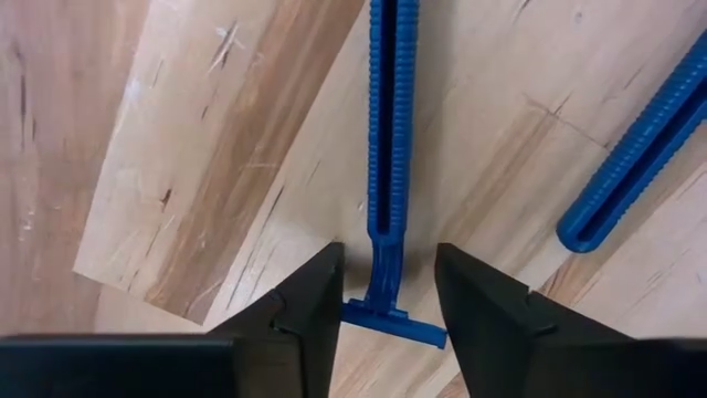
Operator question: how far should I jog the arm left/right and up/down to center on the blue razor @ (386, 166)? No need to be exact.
Move 0 centimetres to the left and 3 centimetres up.
